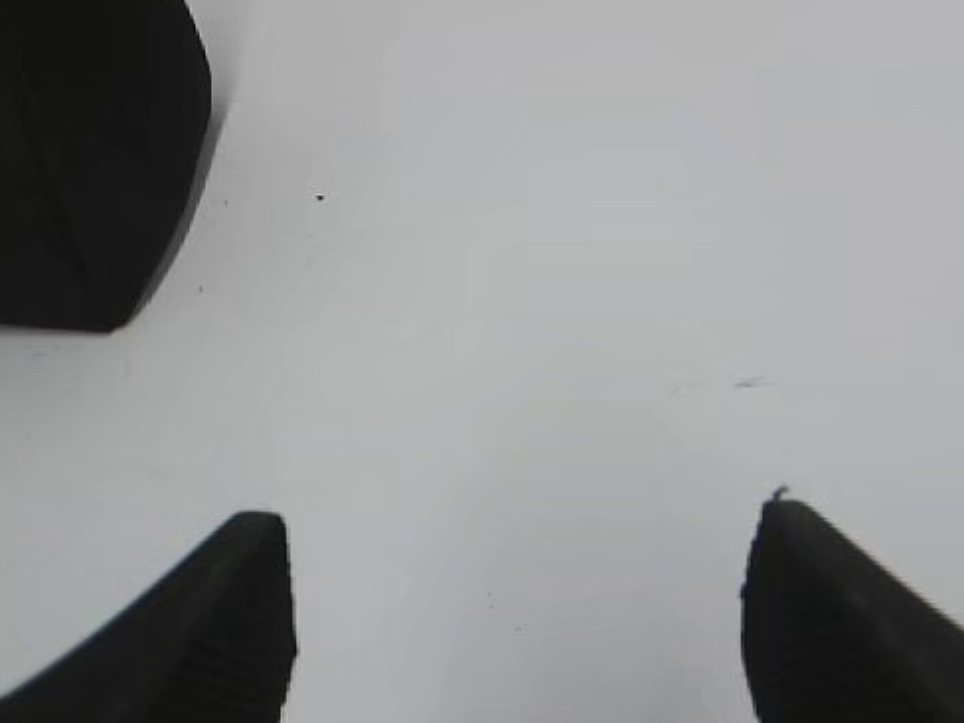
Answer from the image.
Centering the claw on the bag at pixel (36, 143) means moving it 17.3 centimeters to the left and 0.5 centimeters up.
